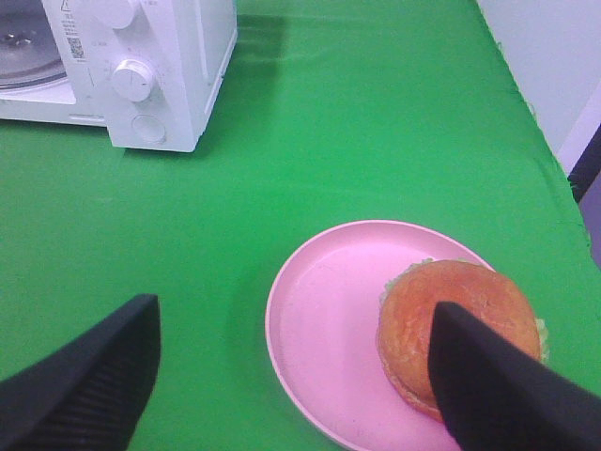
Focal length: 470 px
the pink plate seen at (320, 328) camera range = 0.383m
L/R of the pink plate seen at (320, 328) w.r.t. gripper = right
